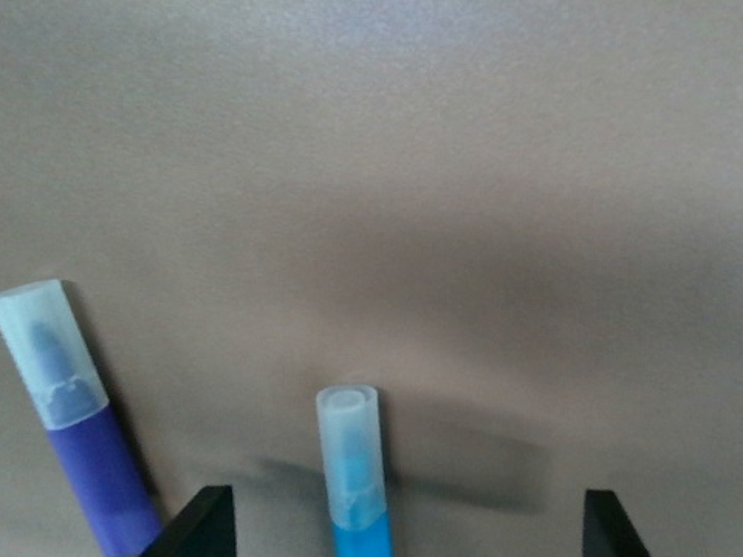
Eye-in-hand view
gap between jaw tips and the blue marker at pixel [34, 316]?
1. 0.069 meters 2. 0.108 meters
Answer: 2
